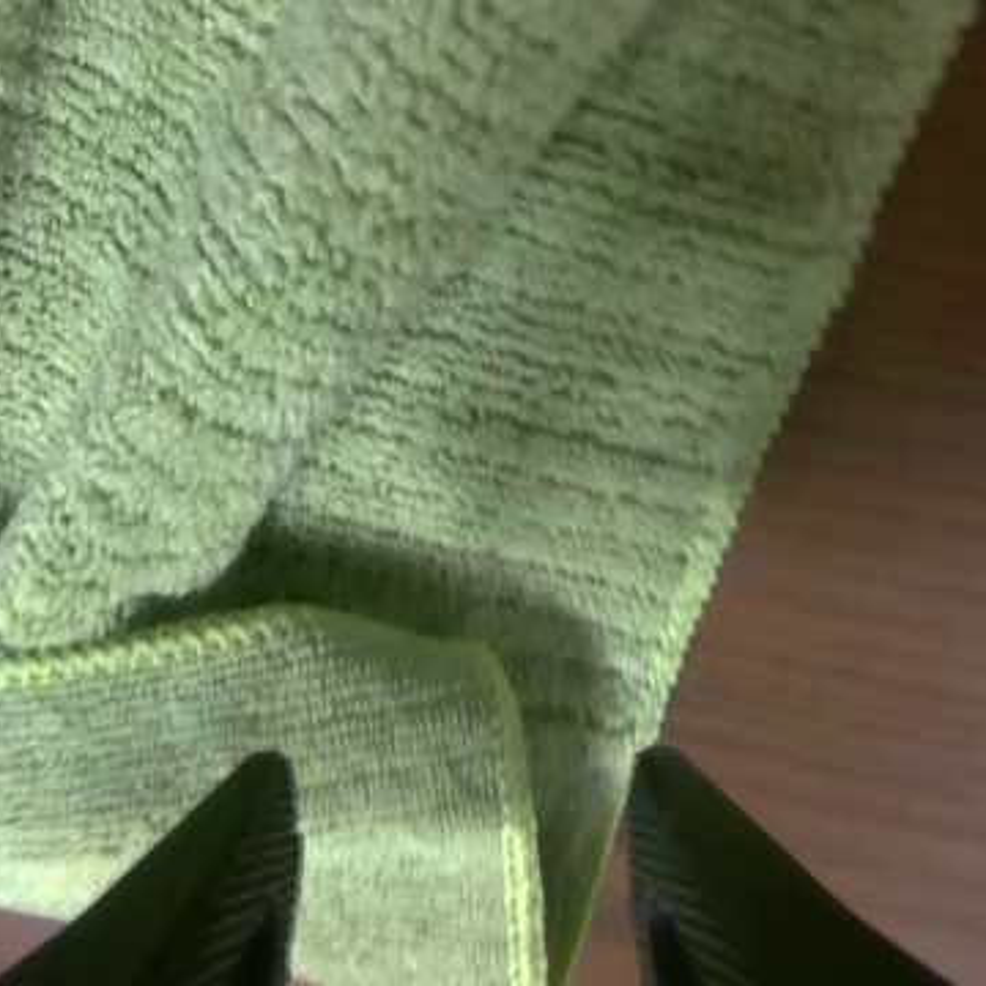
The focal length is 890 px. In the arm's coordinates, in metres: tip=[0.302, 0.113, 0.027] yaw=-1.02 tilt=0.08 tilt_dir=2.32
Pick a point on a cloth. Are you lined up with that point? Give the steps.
Cloth: pixel (371, 502)
Going straight down, the gripper lands at: (469, 652)
Offset right in the picture ≈ -0.014 m
Offset up in the picture ≈ 0.019 m
Picture right, in the arm's axes = (cos(yaw), sin(yaw)) = (cos(-1.02), sin(-1.02)) = (0.523, -0.852)
Picture up, in the arm's axes = (-sin(yaw), cos(yaw)) = (0.852, 0.523)
Move = offset right · picture right + offset up · picture up = -0.014 · (0.523, -0.852) + 0.019 · (0.852, 0.523) = (0.009, 0.022) m
Goal = tip + move = (0.302, 0.113) + (0.009, 0.022) = (0.311, 0.135) m
Length of the move = √(0.009² + 0.022²) = 0.024 m
Lined up (within 0.02 m)? 0.024 ≥ 0.02, so no
